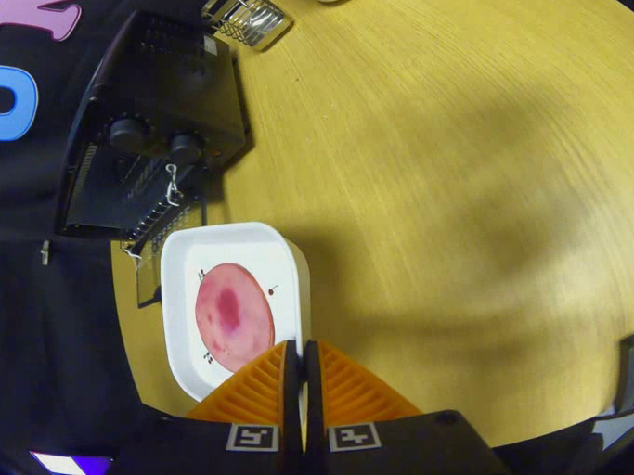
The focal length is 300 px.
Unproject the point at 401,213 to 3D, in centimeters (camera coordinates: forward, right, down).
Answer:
(22.1, 6.3, -2.0)

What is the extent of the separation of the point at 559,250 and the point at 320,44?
12.40 inches

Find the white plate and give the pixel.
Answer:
(187, 266)

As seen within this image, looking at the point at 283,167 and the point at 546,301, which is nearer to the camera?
the point at 546,301

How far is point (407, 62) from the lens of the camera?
207mm

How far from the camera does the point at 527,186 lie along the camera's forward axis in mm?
159

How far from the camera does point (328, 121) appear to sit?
0.864 ft

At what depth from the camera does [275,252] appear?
177 millimetres

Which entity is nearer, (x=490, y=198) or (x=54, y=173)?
(x=490, y=198)

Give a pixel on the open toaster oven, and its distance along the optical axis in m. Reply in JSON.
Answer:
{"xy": [158, 125], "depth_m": 0.240}

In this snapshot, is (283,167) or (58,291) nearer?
(283,167)

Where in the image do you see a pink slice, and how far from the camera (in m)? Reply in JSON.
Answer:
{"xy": [232, 315], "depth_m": 0.192}

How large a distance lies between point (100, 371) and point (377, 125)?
130.3 centimetres

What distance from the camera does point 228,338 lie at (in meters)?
0.19

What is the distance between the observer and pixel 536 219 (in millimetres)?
157

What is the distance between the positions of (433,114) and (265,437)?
0.24 m

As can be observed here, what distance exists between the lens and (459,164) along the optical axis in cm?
19.0

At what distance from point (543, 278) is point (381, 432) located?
0.16 metres

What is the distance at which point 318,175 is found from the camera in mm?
271

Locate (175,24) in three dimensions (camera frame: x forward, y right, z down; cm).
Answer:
(28.8, -19.7, -34.1)
